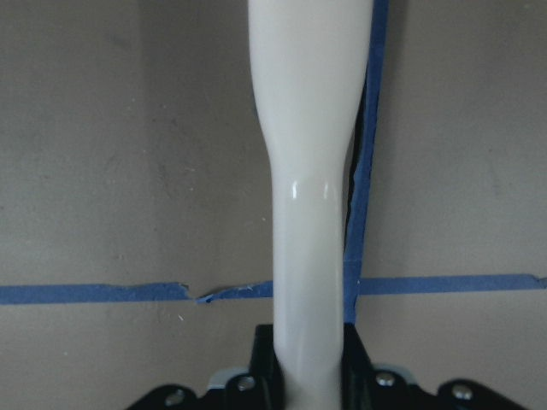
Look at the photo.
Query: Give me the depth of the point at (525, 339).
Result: 0.232 meters or so.
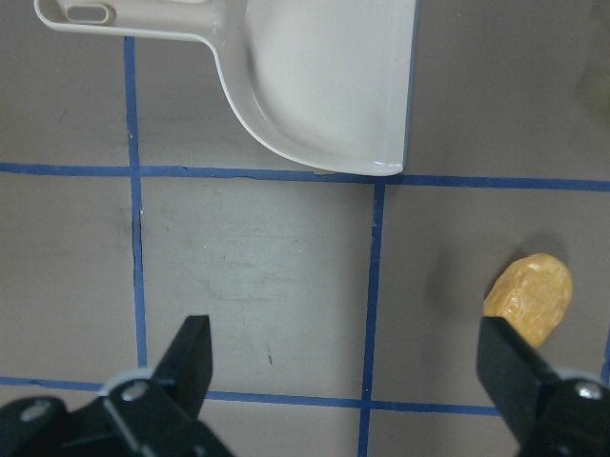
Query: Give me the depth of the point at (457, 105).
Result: 0.418 meters or so.
